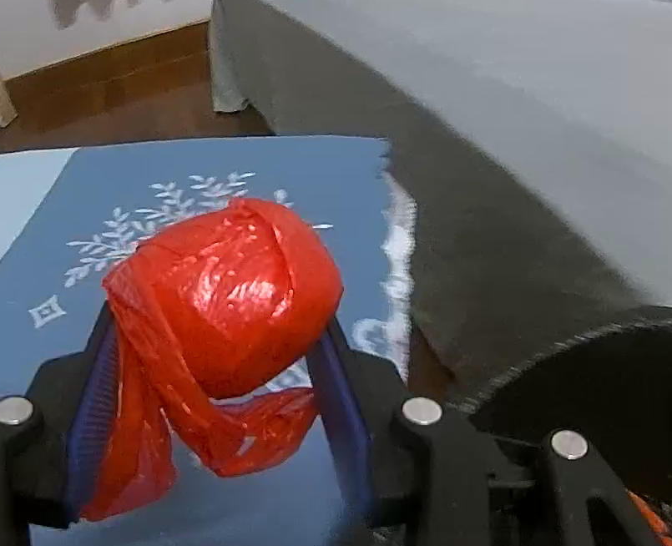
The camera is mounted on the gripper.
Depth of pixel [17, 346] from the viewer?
0.307 meters.
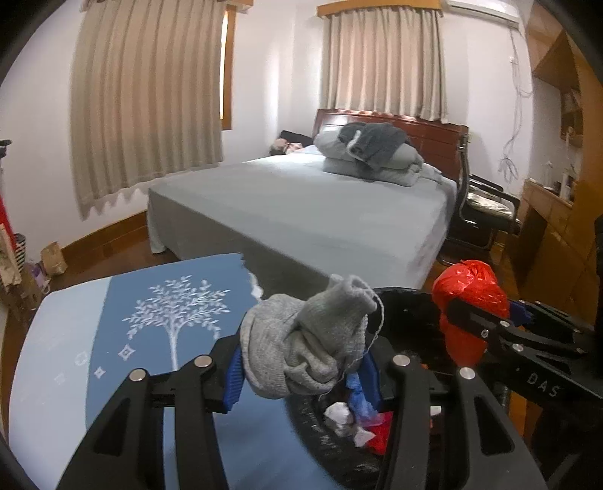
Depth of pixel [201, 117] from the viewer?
1.778 meters.
